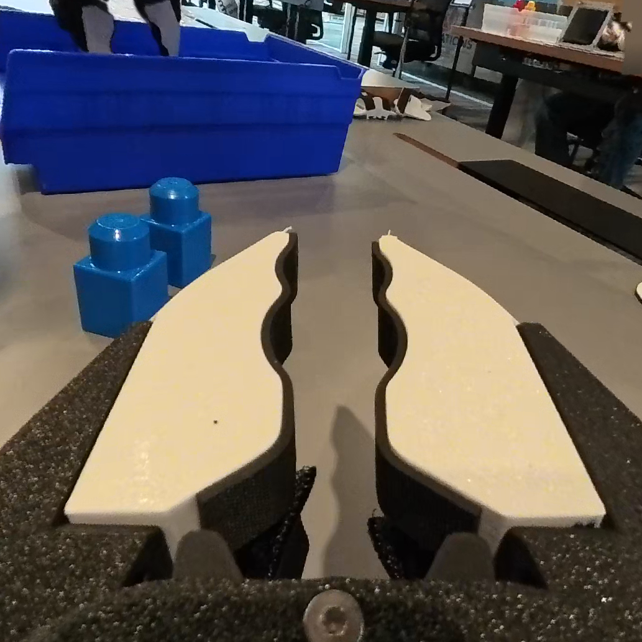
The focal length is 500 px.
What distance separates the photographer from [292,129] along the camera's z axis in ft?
1.43

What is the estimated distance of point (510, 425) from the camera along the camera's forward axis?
0.07 m

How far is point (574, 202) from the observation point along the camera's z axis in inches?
20.51

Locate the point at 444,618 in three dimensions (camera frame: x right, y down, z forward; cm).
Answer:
(1.2, 2.8, 5.1)

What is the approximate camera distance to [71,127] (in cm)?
35.0

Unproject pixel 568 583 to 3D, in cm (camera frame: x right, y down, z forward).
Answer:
(2.7, 2.8, 5.7)

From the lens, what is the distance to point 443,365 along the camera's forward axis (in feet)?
0.28

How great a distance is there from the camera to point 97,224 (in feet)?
0.76

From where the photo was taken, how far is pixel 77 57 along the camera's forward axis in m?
0.32

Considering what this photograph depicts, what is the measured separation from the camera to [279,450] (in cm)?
7.2

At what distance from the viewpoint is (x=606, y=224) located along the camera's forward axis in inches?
18.87

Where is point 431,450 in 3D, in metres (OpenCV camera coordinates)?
(0.016, 0.017, 0.071)
